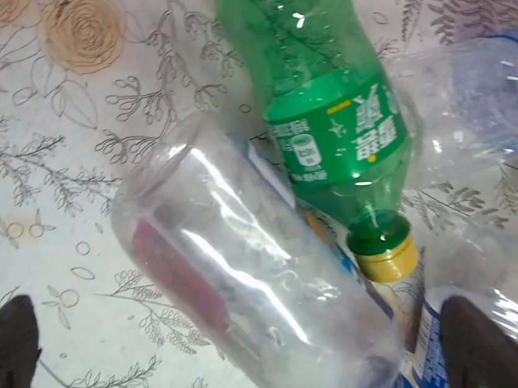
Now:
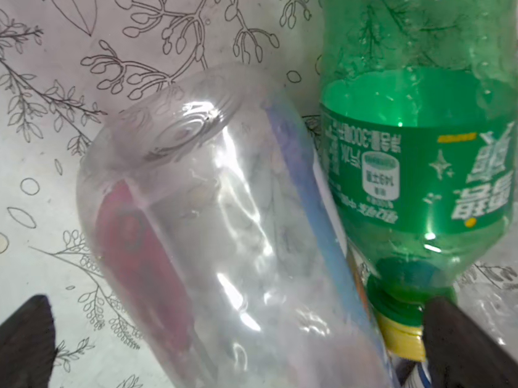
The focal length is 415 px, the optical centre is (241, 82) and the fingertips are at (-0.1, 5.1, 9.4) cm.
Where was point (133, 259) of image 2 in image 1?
[167, 276]
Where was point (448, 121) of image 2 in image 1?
[335, 98]
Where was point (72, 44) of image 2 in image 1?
[86, 139]
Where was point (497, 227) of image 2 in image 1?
[396, 156]
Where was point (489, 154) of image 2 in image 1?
[365, 110]
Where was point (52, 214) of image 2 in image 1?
[103, 263]
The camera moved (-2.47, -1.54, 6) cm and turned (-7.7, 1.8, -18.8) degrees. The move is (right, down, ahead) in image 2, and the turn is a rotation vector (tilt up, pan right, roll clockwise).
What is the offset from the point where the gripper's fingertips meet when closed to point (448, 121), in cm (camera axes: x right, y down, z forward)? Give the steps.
In image 1: (335, 98)
Lens distortion: small
Corrected for the turn = (335, 98) rotated by (7.7, -1.8, 18.8) degrees = (320, 70)
Shift in x = 320 - 448 = -128 px
Pixels from centre = 320 - 241 = 79 px
Depth = (focal length × move right - pixels from centre × move ahead) / shift = (415 × (-2.47) - 79 × 6) / (-128) = (-1025.05 - 474) / (-128) = -1499.05 / (-128) = 11.7 cm
Right of the camera = (x - centre x) × depth / focal length = (448 - 241) × 11.7 / 415 = 5.8 cm
Down from the camera = (y - centre y) × depth / focal length = (121 - 82) × 11.7 / 415 = 1.1 cm
Offset = (right, down, depth) - fingertips = (5.8, 1.1, 11.7) - (-0.1, 5.1, 9.4) = (5.9, -4.0, 2.3) cm
If I closed now, would that point be between the fingertips? no
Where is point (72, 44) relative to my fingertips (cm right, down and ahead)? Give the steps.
In image 1: (86, 139)
Lens distortion: small, but non-square pixels can throw off triangulation
Depth by eye ≈ 13.9 cm
Right of the camera = (x - centre x) × depth / focal length = (72 - 241) × 13.9 / 415 = -5.7 cm
Down from the camera = (y - centre y) × depth / focal length = (44 - 82) × 13.9 / 415 = -1.3 cm
Offset = (right, down, depth) - fingertips = (-5.7, -1.3, 13.9) - (-0.1, 5.1, 9.4) = (-5.6, -6.4, 4.5) cm
If I closed now, would that point be between the fingertips? no
